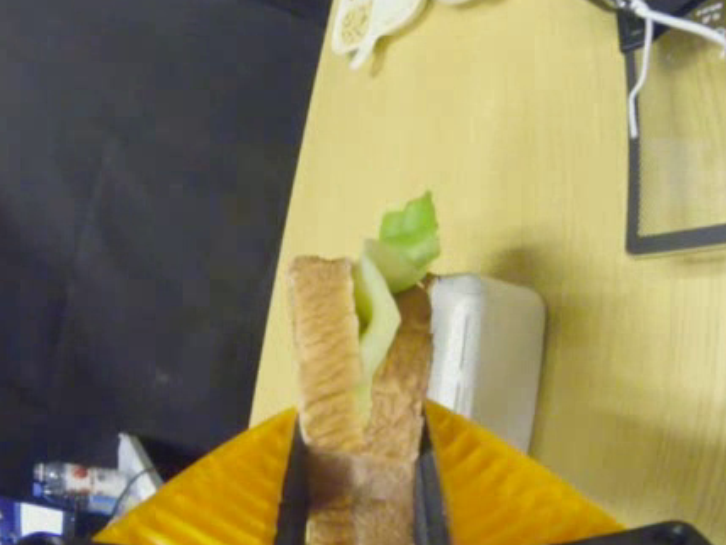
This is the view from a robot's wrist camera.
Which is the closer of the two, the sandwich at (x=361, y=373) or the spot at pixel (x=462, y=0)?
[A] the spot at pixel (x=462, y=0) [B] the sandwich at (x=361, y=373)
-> [B]
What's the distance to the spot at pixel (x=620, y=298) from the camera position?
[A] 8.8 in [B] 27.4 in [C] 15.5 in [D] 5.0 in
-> [A]
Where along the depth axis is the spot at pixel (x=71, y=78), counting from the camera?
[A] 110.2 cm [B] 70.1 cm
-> [B]
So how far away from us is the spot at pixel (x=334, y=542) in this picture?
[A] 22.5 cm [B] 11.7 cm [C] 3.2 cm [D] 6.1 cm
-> [B]
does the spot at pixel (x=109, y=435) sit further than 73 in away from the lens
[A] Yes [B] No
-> [B]
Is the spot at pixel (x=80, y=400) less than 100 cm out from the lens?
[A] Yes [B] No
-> [A]
